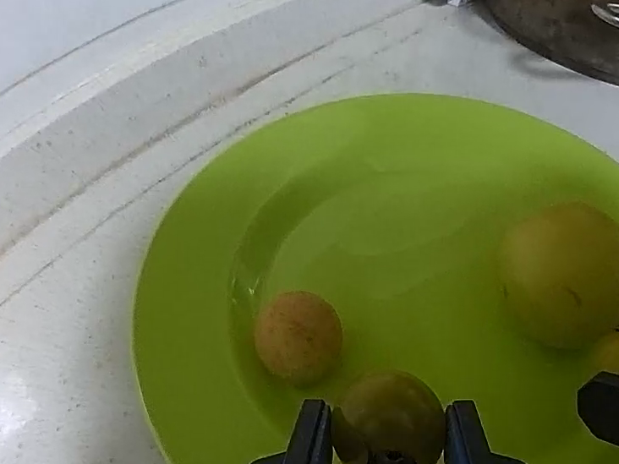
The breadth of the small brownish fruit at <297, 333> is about 2.8 cm.
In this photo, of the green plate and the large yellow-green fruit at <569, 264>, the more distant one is the green plate.
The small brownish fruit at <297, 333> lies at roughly 15.3 cm from the camera.
